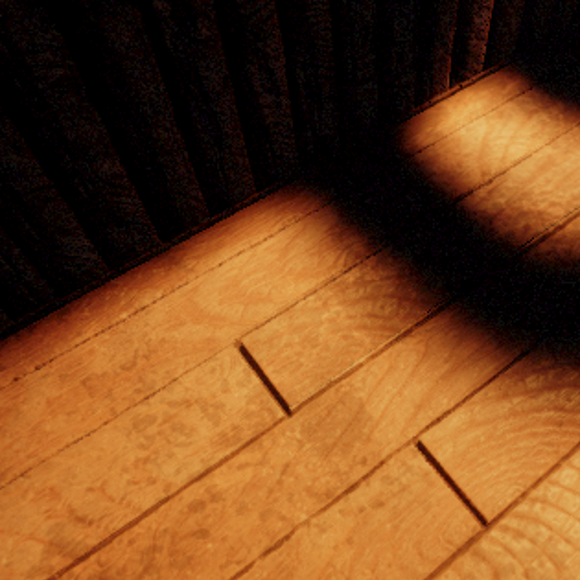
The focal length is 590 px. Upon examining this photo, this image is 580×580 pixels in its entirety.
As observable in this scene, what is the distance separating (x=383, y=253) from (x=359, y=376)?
0.39m

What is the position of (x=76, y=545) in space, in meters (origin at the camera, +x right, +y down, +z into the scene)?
(-0.45, 0.56, 1.33)

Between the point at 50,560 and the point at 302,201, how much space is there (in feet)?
3.70

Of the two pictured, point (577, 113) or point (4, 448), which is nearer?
point (4, 448)

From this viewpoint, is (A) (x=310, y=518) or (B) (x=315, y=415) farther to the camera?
(B) (x=315, y=415)

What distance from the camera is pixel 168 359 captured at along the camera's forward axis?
1565mm

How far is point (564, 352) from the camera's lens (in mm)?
1419

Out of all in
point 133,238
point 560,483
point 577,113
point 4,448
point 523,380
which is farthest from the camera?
point 577,113

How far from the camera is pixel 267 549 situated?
126 centimetres

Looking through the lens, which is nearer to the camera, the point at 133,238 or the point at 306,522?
the point at 306,522

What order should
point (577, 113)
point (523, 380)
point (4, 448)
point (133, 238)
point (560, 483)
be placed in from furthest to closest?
point (577, 113) > point (133, 238) > point (4, 448) > point (523, 380) > point (560, 483)

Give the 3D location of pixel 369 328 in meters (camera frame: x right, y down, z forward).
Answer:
(0.22, 0.10, 1.53)

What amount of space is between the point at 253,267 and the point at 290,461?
22.7 inches

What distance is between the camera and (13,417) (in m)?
1.53

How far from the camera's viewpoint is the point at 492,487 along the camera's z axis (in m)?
1.26

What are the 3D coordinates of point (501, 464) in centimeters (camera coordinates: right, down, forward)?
(49, 41, 128)

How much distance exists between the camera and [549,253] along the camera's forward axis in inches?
63.0

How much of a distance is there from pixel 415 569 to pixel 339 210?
1.02 metres

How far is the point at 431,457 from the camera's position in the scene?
1.32 meters

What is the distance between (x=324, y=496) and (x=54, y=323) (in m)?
0.87

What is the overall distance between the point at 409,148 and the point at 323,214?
0.39m

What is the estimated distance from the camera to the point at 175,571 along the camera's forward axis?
4.15 ft

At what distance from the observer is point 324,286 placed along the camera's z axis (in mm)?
1627
